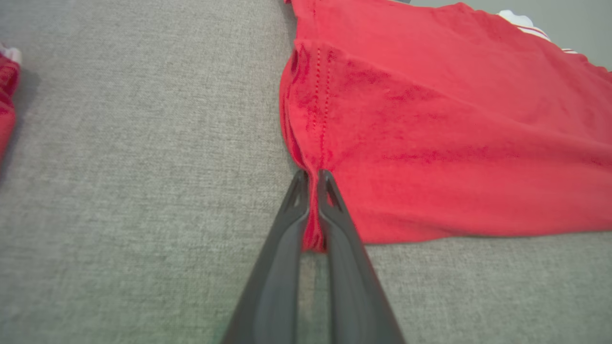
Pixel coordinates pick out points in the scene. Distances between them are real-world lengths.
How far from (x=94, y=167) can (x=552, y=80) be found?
0.35m

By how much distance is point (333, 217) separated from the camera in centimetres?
7.8

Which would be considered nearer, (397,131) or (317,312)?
(317,312)

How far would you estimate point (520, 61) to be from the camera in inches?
8.34

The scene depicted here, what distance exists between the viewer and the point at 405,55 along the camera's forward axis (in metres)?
0.17

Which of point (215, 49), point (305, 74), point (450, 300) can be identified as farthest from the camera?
point (215, 49)

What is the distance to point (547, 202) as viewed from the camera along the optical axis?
120 mm

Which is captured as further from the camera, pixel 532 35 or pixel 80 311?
pixel 532 35

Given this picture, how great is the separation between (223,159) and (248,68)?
0.210 ft

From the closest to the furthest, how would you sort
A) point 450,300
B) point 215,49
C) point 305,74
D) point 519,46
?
point 450,300 < point 305,74 < point 215,49 < point 519,46

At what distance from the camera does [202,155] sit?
0.10 metres

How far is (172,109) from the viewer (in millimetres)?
112

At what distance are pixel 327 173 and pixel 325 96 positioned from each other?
1.71 inches

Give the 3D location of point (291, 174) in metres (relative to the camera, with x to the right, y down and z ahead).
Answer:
(-0.006, 0.005, 0.106)

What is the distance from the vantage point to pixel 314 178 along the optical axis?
0.10m

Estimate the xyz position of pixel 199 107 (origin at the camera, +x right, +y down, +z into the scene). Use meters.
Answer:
(-0.053, -0.028, 0.115)

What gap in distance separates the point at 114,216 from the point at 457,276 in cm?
13.8

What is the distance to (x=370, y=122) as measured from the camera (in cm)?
12.0

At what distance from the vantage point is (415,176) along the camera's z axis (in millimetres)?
113

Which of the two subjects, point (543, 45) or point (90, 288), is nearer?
point (90, 288)

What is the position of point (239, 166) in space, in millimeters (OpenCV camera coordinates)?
(-29, 1, 103)

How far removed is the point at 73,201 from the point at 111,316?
0.148 feet

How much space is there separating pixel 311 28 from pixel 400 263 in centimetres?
14.4
